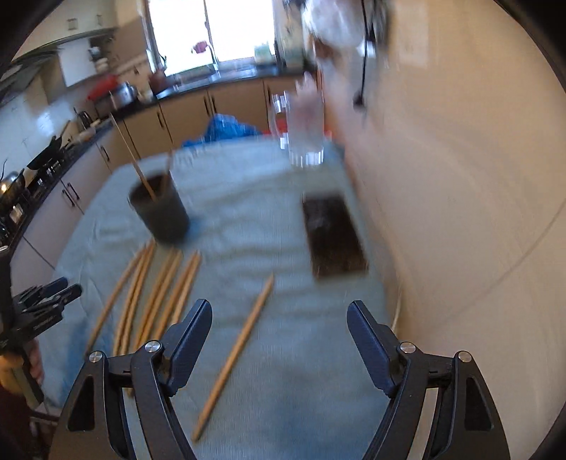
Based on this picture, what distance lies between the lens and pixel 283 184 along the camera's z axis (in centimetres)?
41.0

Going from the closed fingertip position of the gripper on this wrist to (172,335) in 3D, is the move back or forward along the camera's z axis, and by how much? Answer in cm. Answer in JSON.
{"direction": "back", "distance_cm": 5.0}

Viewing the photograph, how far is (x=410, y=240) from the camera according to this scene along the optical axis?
404 millimetres

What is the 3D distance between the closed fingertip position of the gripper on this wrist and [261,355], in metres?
0.137

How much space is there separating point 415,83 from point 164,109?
152.6 cm

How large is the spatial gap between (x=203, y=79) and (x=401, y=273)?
1782mm

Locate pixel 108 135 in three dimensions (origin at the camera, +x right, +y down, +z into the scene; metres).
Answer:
(-1.187, -0.755, 1.012)

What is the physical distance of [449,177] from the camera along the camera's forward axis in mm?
249

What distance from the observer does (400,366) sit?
0.065m

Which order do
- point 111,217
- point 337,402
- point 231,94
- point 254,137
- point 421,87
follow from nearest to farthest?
point 337,402 < point 421,87 < point 111,217 < point 254,137 < point 231,94

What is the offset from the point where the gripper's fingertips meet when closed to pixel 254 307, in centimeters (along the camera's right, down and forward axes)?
(-3.2, 4.4, 13.7)

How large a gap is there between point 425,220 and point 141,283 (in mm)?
507

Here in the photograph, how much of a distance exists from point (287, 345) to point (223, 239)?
0.627ft

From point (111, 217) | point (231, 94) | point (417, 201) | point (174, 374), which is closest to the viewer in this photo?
point (174, 374)

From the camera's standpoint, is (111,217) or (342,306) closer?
(342,306)

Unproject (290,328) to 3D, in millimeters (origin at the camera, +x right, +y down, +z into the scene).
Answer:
(14, 101, 246)

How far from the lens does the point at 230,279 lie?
0.968ft

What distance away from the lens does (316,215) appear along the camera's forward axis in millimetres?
346

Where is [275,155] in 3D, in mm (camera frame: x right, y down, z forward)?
(-8, -209, 483)

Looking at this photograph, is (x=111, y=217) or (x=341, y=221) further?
(x=111, y=217)

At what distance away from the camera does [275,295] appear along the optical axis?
27.6 cm

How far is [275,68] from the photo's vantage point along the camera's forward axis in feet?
3.840

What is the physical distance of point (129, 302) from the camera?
10.75 inches

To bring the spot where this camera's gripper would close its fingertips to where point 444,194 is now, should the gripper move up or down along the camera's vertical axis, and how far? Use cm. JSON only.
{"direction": "up", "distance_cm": 11.8}

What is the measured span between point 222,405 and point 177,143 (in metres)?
1.678

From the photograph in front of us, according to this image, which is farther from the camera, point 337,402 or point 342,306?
point 342,306

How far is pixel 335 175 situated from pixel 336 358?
1.121 ft
